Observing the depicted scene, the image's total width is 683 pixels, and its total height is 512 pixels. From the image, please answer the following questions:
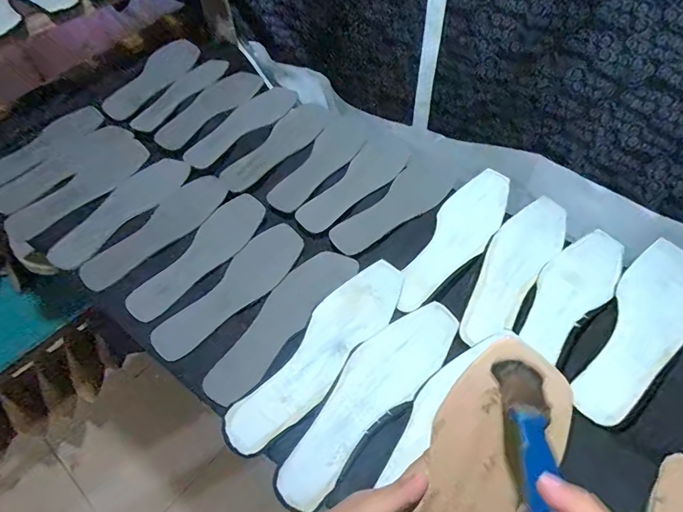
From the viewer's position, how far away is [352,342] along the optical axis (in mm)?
516

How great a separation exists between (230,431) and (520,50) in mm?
670

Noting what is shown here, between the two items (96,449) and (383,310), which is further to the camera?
(96,449)

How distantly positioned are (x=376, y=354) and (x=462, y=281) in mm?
163

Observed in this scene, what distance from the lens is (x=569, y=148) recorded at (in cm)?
71.1

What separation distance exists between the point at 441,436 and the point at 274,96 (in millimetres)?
724

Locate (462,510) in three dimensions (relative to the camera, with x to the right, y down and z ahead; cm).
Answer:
(8.2, 17.2, 28.7)

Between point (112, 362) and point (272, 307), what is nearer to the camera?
point (272, 307)

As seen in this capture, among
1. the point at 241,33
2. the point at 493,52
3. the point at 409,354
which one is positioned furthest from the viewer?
the point at 241,33

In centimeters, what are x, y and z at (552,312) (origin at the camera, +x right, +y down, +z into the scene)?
(26.8, 7.3, 53.8)

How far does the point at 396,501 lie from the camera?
0.959 feet

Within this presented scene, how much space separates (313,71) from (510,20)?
48.3 cm

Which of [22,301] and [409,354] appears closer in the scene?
[409,354]

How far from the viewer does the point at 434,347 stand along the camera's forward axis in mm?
511

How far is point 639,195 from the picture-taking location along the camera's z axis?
682 mm

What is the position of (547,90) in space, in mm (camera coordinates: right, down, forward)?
(326, -262, 672)

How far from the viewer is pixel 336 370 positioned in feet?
1.64

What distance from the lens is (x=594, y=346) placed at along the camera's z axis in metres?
0.52

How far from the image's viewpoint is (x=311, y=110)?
2.672 ft

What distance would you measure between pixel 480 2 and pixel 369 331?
51.3 centimetres

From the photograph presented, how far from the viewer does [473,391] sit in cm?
30.1

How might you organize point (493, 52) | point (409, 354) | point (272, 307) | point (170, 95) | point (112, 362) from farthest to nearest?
point (112, 362), point (170, 95), point (493, 52), point (272, 307), point (409, 354)

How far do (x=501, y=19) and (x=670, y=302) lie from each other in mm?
457
